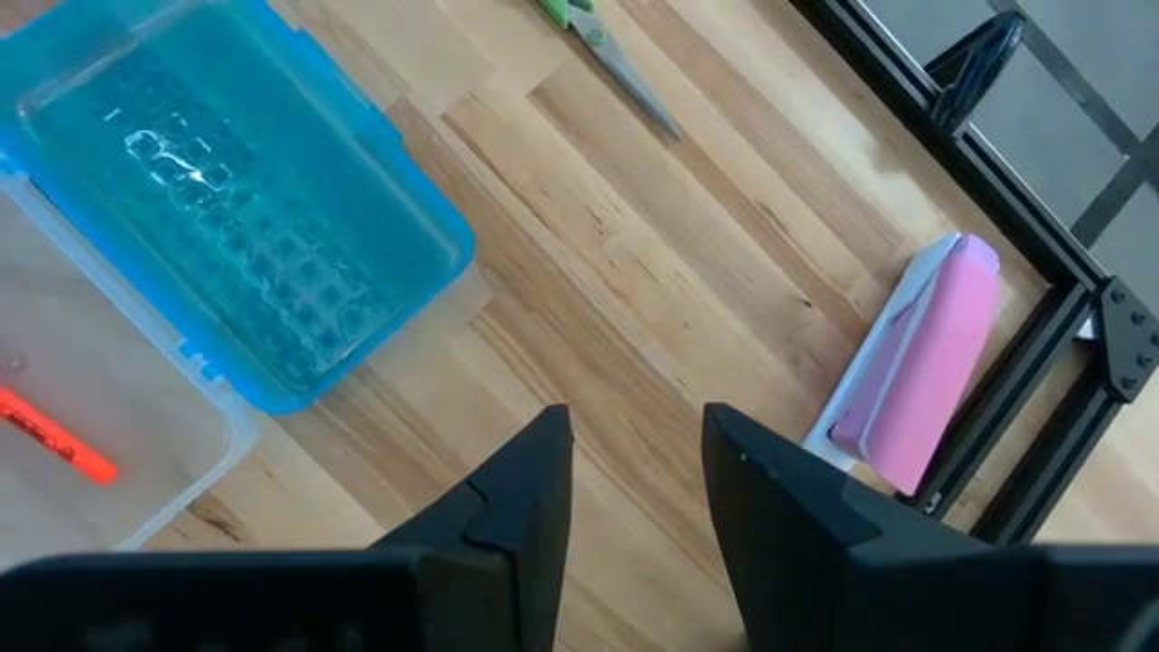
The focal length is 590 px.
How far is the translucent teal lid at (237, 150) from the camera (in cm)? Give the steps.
Real size ≈ 15.1 cm
Opposite edges: (115, 266), (331, 62)
Size in pixels = √((331 − 115)² + (266 − 62)²) = 297 px
Distance = focal length × real size ÷ size in pixels = 590 × 15.1 ÷ 297 = 30.0 cm
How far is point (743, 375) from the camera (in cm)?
35.9
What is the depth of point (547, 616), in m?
0.077
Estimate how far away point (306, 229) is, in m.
0.315
